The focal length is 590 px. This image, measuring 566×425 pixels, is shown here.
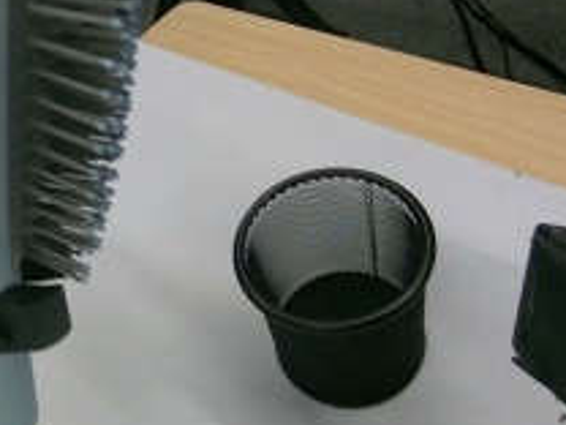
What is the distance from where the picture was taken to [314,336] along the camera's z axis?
0.866ft

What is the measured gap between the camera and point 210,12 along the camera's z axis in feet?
2.057

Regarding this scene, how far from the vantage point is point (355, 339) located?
0.266 metres

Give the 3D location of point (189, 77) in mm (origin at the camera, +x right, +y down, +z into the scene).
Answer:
(-86, -122, 530)

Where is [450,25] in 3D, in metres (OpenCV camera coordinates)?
(0.393, -0.450, 1.512)

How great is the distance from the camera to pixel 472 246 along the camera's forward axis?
0.381 metres

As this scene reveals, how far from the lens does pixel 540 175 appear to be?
43.1cm

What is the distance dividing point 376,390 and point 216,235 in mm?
155

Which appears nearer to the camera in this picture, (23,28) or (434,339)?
(23,28)

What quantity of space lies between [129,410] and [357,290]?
0.154m

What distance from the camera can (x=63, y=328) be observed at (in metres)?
0.175

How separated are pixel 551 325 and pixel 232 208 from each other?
34.8cm

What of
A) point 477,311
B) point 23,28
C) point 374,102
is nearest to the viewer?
point 23,28

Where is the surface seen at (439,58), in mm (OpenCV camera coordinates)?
(353, -358, 1454)

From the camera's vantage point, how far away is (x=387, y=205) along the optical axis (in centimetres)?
30.5

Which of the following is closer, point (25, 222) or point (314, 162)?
point (25, 222)

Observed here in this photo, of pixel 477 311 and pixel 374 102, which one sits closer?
pixel 477 311

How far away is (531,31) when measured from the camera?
57.01 inches

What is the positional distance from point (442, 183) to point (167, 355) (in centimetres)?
21.1

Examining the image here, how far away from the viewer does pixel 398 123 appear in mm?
482

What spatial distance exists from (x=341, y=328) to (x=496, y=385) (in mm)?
120

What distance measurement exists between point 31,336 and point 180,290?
0.225m

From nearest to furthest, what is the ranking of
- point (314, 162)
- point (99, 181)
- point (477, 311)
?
point (99, 181) → point (477, 311) → point (314, 162)
